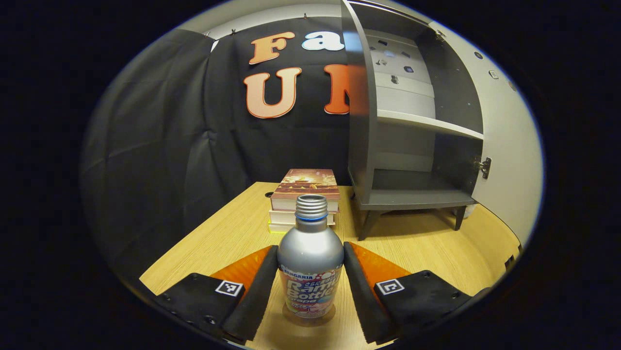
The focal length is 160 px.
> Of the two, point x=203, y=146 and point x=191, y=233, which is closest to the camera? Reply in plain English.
Comparing how far point x=203, y=146 and point x=191, y=233 are from the camera, the nearer is point x=191, y=233.
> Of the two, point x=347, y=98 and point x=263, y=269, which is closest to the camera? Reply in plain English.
Comparing how far point x=347, y=98 and point x=263, y=269 are from the camera, the nearer is point x=263, y=269.
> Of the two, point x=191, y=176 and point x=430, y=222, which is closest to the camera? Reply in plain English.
Comparing how far point x=191, y=176 and point x=430, y=222 are from the camera, the nearer is point x=430, y=222.
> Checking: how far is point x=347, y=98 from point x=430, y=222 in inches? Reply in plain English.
Between point x=347, y=98 and point x=430, y=222, the distance is 26.4 inches.
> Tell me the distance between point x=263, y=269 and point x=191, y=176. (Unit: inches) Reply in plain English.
distance from point x=263, y=269 to point x=191, y=176 is roughly 32.2 inches
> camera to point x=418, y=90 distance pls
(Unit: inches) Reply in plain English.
Point x=418, y=90 appears at a camera distance of 16.6 inches.
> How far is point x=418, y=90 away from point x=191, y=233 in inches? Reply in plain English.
The vector from point x=418, y=90 to point x=191, y=233 has a length of 39.9 inches.
